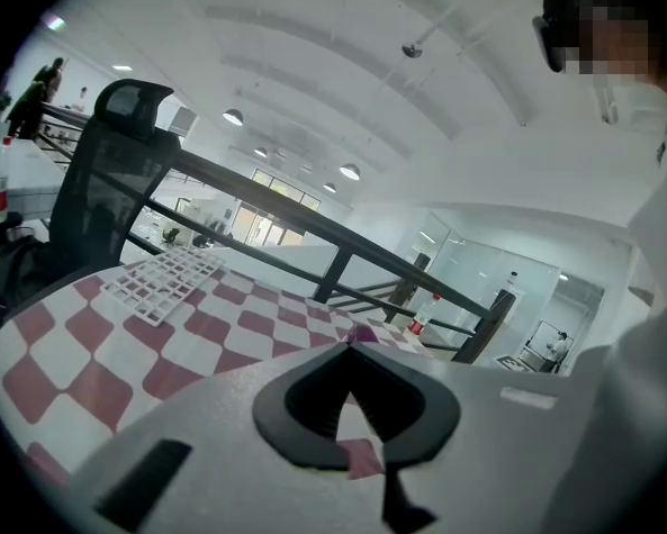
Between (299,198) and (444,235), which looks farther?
(299,198)

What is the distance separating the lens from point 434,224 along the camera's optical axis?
3775 millimetres

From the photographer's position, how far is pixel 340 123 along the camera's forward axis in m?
3.50

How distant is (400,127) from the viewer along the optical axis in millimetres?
2910

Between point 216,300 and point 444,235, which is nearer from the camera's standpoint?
point 216,300

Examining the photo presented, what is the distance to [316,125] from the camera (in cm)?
383.8

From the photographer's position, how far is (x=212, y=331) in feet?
0.97

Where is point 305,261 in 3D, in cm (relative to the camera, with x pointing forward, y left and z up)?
(202.6, 33.7, 6.7)

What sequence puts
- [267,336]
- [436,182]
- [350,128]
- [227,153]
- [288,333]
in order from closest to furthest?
[267,336] → [288,333] → [436,182] → [350,128] → [227,153]

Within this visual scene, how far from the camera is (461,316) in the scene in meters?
3.08

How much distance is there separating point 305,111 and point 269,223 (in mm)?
3593

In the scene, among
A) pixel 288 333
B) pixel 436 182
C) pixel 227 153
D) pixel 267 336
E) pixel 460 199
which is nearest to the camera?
pixel 267 336

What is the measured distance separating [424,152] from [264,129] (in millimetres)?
4896

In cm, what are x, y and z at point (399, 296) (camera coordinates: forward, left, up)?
(270.2, -110.6, -49.5)

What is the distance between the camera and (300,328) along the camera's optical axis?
0.45m

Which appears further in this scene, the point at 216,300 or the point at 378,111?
the point at 378,111

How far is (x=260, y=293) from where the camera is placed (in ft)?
1.66

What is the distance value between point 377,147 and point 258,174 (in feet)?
14.04

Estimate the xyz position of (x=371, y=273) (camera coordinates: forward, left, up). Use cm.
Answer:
(248.7, -56.9, -10.2)

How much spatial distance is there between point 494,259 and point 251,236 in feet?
23.23

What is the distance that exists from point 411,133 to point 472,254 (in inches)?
128.72

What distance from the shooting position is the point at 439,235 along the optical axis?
12.774 ft

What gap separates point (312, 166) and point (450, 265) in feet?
18.46
